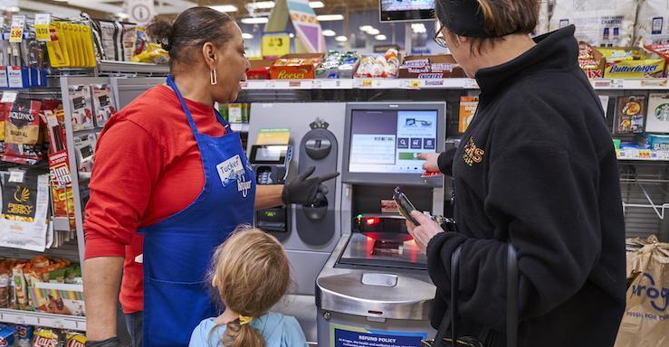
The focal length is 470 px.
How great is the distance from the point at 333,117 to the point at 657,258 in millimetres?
1602

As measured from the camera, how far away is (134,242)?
1509 millimetres

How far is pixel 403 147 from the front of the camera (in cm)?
207

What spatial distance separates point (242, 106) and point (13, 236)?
1.29 metres

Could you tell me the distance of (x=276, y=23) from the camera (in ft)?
12.2

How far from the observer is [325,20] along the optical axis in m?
19.2

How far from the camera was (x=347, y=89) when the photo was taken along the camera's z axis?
99.1 inches

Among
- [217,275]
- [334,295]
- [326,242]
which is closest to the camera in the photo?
[217,275]

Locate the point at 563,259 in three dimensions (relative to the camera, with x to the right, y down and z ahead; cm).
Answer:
(43, 16, 88)

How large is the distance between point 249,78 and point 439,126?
103 cm

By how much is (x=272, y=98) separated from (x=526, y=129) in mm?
2117

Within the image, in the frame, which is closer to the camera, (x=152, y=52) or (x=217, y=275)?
(x=217, y=275)

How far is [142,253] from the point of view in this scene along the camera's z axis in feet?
4.90

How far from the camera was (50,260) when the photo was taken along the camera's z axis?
2592 millimetres

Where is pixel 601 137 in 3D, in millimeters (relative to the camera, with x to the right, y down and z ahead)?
(538, -72, 946)

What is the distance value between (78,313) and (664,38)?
3281 millimetres

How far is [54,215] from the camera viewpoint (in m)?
2.21

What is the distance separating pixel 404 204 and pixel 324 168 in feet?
2.62

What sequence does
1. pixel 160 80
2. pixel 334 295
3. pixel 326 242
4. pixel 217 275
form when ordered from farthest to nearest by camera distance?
pixel 160 80, pixel 326 242, pixel 334 295, pixel 217 275

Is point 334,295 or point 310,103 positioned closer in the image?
point 334,295

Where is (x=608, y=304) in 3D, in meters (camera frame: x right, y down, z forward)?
(0.62, 0.29, 1.06)

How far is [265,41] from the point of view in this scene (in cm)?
327

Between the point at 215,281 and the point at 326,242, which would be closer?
the point at 215,281
